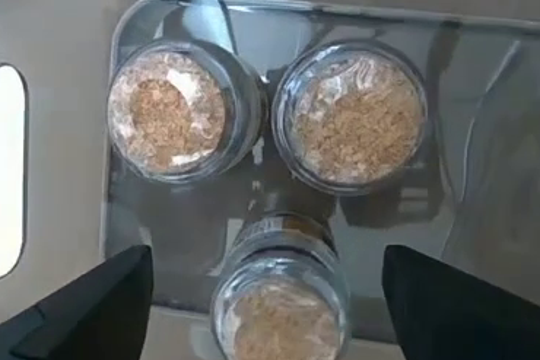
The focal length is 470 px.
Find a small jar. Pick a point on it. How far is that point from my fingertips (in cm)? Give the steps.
Where the fingertips would meet: at (265, 273), depth ≈ 11.0 cm
Small jar: at (186, 101), depth ≈ 11.4 cm
Forward = object depth - fingertip depth = 11.4 - 11.0 = 0.4 cm
Right of the fingertips ≈ -1.9 cm
Down from the fingertips ≈ -4.1 cm
Distance = √(forward² + right² + down²) = √(0.4² + (-1.9)² + (-4.1)²) = 4.5 cm
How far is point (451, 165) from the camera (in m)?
0.170
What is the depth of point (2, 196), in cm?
19.6
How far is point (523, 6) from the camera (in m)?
0.156
